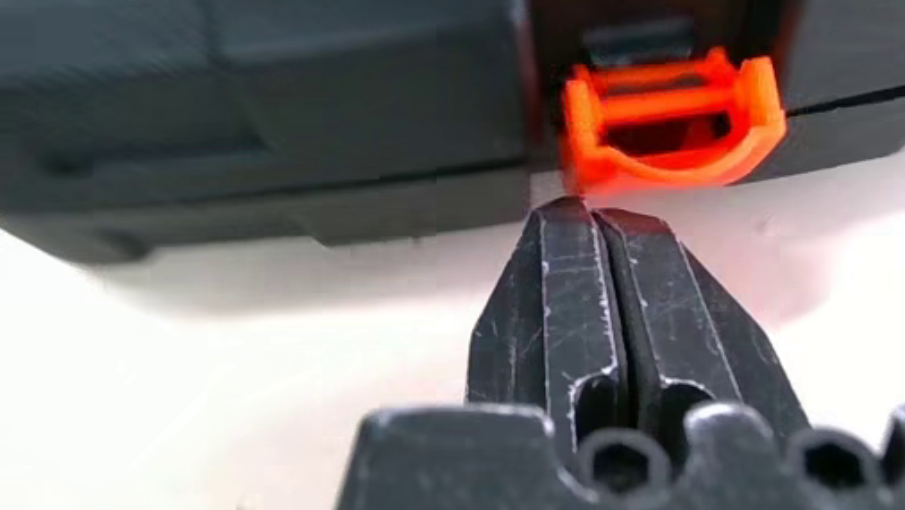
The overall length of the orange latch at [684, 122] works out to 1.1 inches.
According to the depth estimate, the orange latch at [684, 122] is 3.9 inches from the camera.
